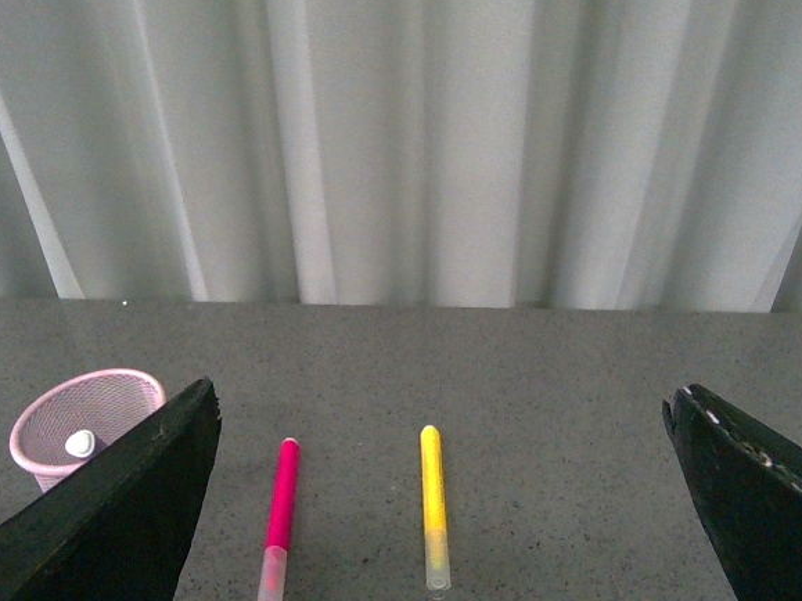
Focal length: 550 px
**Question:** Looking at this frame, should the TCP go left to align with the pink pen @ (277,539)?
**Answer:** Yes.

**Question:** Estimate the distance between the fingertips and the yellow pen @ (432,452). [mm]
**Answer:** ~360 millimeters.

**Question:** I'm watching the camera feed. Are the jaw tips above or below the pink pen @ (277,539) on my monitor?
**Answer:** Above.

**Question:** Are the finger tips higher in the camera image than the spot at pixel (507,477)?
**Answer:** Yes.

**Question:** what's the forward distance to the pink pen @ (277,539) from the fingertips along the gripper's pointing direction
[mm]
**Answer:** ~159 millimeters.

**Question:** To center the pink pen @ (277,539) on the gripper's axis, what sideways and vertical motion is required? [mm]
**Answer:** Left by 86 millimeters and down by 276 millimeters.

